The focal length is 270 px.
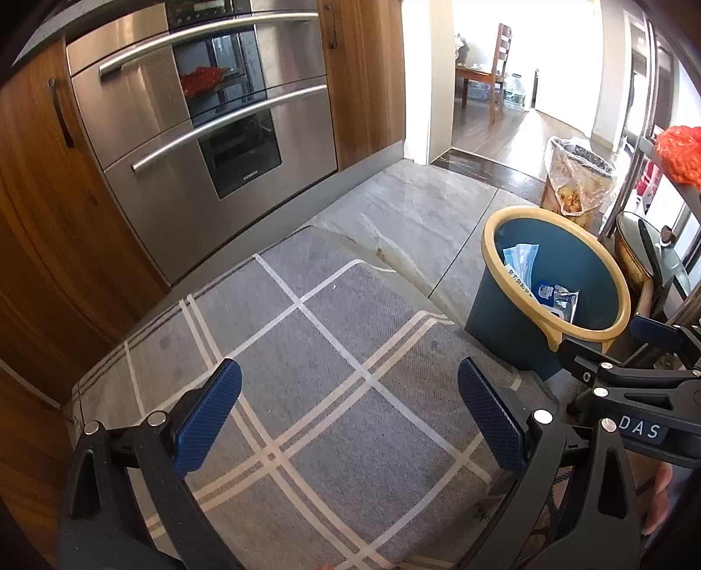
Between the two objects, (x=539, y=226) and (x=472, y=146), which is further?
(x=472, y=146)

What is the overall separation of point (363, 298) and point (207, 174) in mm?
437

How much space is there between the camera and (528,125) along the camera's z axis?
162.0 centimetres

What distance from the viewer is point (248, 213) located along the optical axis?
62.3cm

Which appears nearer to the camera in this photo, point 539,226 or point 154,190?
point 539,226

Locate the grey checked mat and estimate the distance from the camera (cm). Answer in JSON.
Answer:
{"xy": [307, 351], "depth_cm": 27.3}

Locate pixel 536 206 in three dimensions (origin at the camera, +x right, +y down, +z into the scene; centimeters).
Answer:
(71.9, -30.6, 79.5)

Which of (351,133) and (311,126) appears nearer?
(311,126)

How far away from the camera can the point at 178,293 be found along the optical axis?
1.826ft

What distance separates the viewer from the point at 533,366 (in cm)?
28.9

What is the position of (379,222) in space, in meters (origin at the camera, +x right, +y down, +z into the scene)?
(0.100, -0.192, 0.777)

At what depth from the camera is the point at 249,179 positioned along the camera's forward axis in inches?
22.60

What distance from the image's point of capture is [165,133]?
0.358 metres

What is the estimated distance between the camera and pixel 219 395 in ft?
0.282

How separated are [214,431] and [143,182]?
510 millimetres

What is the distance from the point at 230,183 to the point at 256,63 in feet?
0.953

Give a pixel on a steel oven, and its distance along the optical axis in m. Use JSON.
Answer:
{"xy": [197, 132], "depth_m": 0.384}

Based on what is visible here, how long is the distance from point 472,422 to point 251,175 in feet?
2.080

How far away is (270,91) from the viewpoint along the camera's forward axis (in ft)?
1.566
